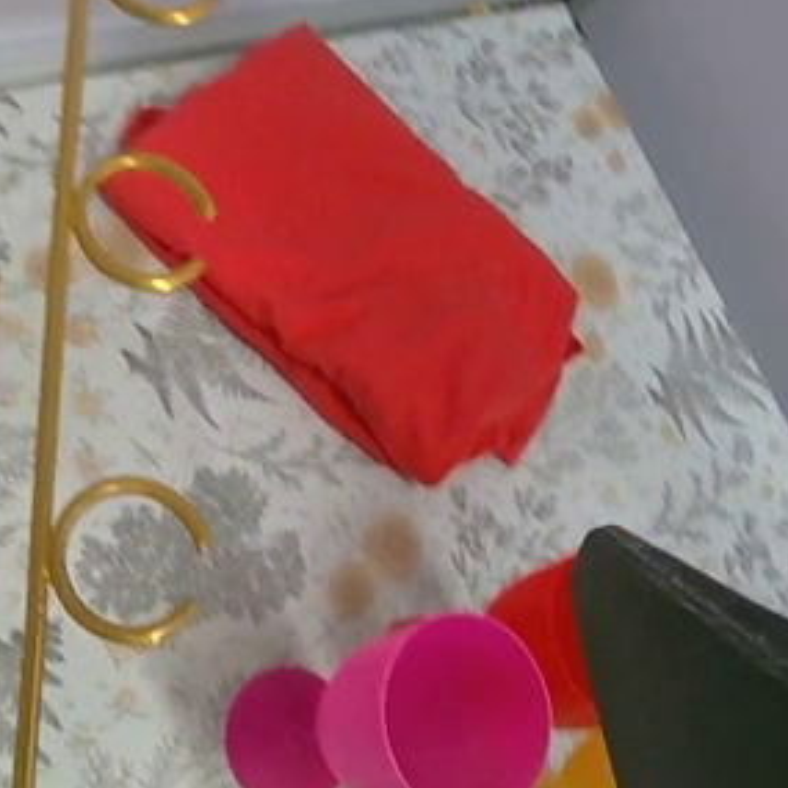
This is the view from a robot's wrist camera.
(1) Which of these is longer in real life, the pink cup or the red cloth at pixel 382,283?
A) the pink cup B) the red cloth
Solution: B)
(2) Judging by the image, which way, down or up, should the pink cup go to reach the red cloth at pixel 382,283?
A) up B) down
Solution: A)
